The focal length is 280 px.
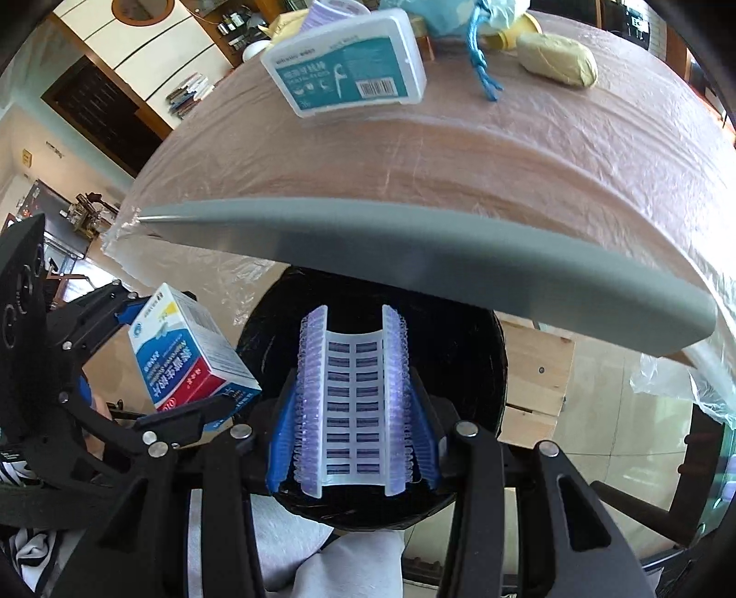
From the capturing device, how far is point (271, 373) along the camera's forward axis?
0.893 feet

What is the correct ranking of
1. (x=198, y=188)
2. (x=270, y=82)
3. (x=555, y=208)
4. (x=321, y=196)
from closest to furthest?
(x=555, y=208) → (x=321, y=196) → (x=198, y=188) → (x=270, y=82)

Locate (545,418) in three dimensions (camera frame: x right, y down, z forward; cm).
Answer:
(28.7, 16.3, 33.1)

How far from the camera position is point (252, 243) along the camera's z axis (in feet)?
0.38

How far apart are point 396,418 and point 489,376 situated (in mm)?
118

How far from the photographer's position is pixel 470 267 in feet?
0.23

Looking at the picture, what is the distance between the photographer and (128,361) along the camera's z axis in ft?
4.54

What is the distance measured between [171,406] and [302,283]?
6.59 inches

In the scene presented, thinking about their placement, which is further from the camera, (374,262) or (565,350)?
(565,350)

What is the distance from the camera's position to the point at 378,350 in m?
0.10

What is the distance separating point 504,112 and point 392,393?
13.5cm

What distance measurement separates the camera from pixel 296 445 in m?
0.09

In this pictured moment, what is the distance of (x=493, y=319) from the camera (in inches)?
7.10

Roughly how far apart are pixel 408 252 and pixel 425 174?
0.143 ft

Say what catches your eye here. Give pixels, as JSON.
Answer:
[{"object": "blue bag", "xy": [478, 18]}]

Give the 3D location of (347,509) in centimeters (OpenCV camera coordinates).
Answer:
(-0.5, 15.7, 18.2)

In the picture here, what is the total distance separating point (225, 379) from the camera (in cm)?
12.1

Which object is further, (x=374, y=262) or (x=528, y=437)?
(x=528, y=437)
